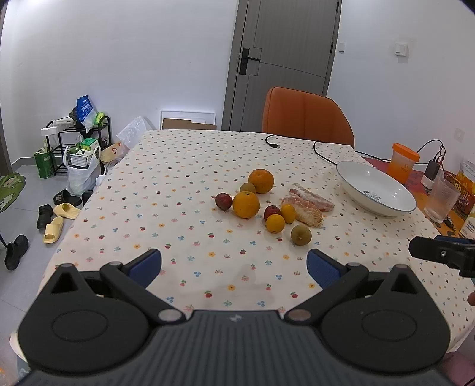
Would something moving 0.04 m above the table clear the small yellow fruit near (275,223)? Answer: Yes
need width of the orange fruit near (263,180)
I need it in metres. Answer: About 0.035 m
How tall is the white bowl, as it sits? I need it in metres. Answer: About 0.038 m
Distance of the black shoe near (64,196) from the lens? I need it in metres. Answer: About 1.272 m
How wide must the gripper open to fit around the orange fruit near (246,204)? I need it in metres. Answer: About 0.037 m
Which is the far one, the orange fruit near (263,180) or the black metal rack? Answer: The black metal rack
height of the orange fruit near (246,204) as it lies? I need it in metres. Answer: About 0.032 m
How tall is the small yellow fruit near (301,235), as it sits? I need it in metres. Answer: About 0.021 m
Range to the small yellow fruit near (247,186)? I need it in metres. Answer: About 0.344 m
